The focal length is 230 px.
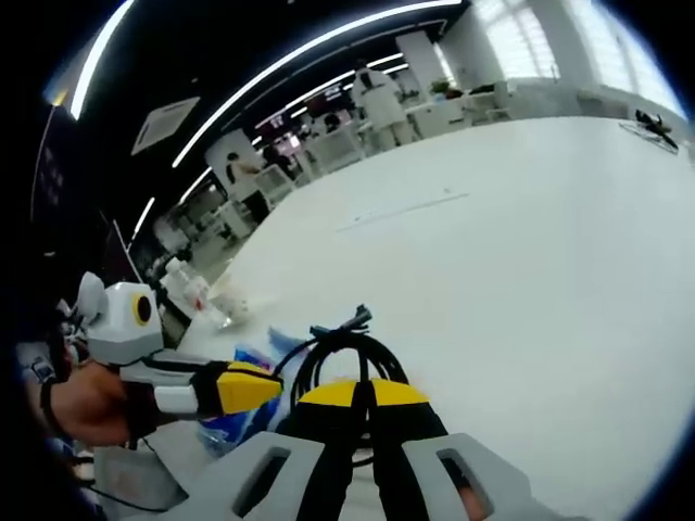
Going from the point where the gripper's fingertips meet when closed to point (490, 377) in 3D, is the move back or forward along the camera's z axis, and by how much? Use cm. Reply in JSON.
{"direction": "forward", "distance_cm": 3.2}

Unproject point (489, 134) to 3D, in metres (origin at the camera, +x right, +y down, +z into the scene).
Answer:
(0.464, -0.486, 0.610)

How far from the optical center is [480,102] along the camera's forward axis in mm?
2169

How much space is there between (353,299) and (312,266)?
0.152 meters

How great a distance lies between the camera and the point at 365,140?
96.50 inches

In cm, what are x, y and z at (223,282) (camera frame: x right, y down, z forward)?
(-25.2, 2.1, 37.9)

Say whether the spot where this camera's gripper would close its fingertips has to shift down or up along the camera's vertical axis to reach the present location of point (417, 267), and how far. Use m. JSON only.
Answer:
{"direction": "up", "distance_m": 0.060}

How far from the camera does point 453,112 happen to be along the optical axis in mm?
2350

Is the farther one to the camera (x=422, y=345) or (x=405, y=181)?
(x=405, y=181)

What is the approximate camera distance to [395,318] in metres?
0.258

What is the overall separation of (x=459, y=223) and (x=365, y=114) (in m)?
2.577

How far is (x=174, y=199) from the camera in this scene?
3.695 meters

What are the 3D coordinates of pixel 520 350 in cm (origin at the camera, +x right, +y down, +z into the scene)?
(14.6, 7.1, 16.1)

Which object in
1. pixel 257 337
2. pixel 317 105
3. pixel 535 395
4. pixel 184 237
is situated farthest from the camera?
pixel 184 237

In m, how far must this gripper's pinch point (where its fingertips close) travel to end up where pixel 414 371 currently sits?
0.092

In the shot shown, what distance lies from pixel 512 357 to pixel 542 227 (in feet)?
0.655

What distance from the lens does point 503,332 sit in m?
0.182

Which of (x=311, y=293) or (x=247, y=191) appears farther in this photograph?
(x=247, y=191)

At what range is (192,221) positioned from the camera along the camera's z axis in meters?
3.969

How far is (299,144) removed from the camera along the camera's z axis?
3055 mm

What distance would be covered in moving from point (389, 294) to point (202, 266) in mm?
4687

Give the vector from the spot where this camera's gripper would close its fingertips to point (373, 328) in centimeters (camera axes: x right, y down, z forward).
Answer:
(0.6, 1.1, 13.4)

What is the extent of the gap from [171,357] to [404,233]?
36.5 cm

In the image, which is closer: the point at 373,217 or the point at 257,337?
the point at 257,337

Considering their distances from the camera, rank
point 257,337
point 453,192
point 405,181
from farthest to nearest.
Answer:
point 405,181 > point 453,192 > point 257,337

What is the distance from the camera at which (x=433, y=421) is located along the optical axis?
2.52 inches

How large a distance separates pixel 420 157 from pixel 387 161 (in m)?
0.162
